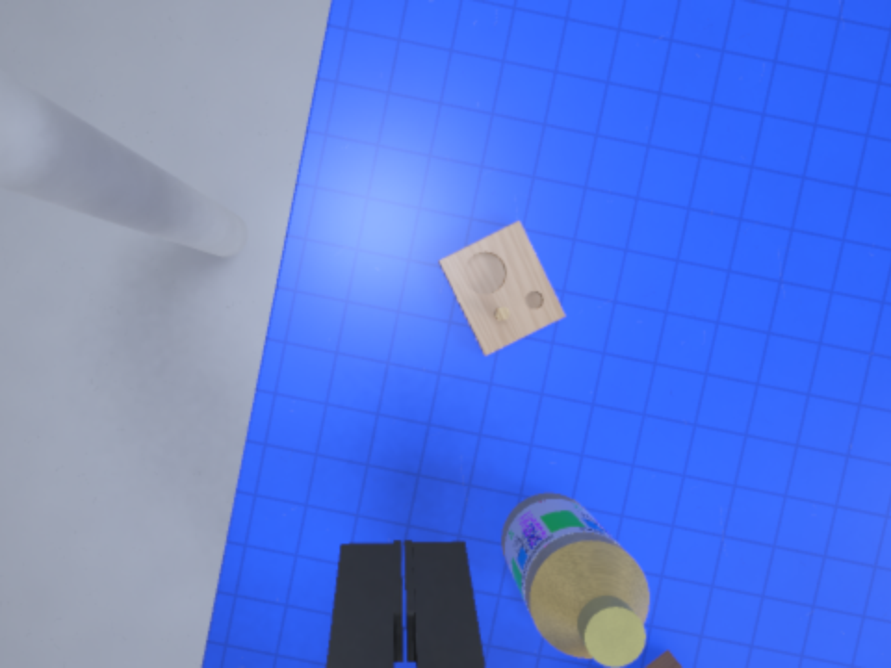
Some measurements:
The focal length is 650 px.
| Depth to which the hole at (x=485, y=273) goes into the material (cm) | 0.7 centimetres |
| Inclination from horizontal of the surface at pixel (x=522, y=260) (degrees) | 0° |
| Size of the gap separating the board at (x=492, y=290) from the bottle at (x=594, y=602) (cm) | 10.4 centimetres |
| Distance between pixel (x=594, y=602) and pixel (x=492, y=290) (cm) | 20.6 centimetres |
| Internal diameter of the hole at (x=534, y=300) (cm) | 1.2 centimetres |
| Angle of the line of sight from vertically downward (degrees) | 5° |
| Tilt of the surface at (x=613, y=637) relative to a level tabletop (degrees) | 0° |
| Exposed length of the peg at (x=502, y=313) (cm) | 0.9 centimetres |
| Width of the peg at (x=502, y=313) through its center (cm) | 0.9 centimetres |
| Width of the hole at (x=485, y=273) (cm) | 2.9 centimetres |
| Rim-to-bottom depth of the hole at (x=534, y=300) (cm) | 0.6 centimetres |
